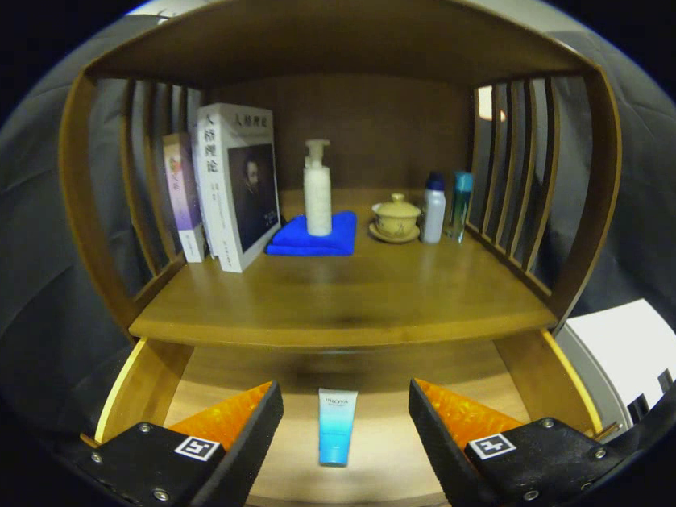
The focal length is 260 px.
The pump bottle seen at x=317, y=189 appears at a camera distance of 407 millimetres.
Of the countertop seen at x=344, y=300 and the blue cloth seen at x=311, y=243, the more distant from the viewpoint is the blue cloth.
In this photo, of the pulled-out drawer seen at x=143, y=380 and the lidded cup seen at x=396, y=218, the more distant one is the lidded cup.
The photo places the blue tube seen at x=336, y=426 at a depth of 238 millimetres.
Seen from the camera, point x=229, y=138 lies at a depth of 284 millimetres.
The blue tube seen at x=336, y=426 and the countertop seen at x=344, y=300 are 174 millimetres apart.
